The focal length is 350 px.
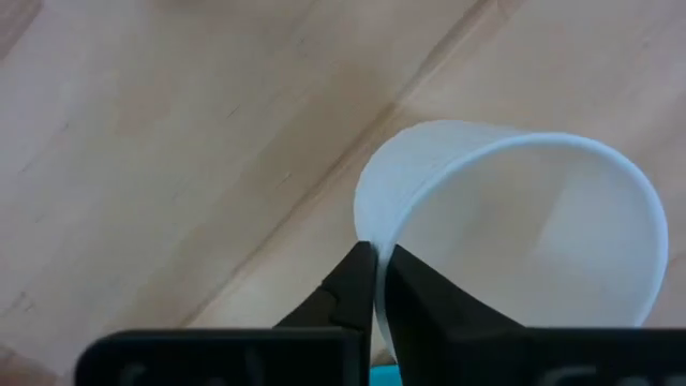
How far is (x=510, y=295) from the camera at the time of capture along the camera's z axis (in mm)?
150

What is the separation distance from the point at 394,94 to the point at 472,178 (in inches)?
2.18

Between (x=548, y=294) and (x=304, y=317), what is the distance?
12.0 cm

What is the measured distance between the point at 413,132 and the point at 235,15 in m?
0.097

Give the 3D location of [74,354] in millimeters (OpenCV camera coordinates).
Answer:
(-158, 91, 199)

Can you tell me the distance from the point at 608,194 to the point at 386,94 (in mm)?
101

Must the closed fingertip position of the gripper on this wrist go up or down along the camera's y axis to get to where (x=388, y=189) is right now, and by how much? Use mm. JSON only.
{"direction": "up", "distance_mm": 22}

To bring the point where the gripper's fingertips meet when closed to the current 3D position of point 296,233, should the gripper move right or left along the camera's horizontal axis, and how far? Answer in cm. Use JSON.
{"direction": "left", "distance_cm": 3.7}

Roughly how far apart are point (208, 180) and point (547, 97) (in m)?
0.178

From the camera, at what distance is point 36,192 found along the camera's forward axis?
17.2 centimetres

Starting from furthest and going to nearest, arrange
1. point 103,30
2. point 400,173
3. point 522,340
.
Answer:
point 103,30 → point 400,173 → point 522,340

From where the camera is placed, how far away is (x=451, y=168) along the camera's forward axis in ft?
0.300

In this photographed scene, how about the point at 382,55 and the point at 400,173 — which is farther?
the point at 382,55

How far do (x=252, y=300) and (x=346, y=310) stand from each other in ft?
0.490

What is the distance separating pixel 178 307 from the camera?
0.640 feet

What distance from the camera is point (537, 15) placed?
0.165m

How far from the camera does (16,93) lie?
158 millimetres

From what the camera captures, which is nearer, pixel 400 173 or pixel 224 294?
pixel 400 173

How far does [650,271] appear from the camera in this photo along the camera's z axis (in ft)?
0.386

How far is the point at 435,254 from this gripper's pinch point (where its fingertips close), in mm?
79

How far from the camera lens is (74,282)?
18.6 cm

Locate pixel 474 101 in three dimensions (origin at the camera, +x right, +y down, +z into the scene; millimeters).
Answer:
(65, -48, 174)

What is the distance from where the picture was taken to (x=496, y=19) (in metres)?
0.164

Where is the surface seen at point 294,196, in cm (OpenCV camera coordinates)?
(-2.7, 0.0, 18.2)

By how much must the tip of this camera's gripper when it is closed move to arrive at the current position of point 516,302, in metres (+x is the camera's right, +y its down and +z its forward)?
(0.062, 0.026, 0.037)

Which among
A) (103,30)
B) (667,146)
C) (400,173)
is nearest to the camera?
(400,173)
